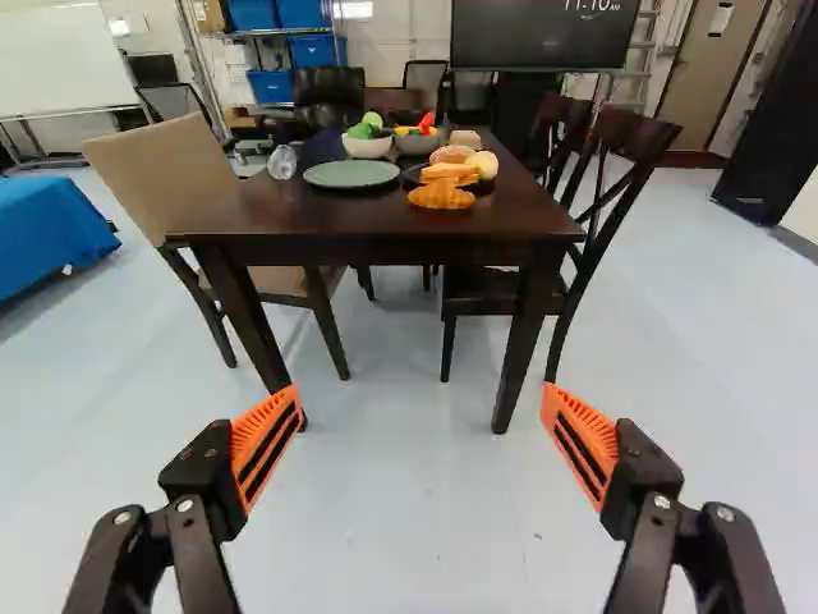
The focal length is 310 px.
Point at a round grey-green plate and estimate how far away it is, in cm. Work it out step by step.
Location: (348, 173)
Edges: (303, 174), (398, 174)
Apparent span = 398 - 303 = 95 px
Actual span ≈ 24.1 cm
Depth = focal length × actual span / apparent span = 310 × 24.1 / 95 = 78.6 cm
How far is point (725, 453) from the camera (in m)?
0.951
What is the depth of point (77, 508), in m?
0.838
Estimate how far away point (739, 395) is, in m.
1.116
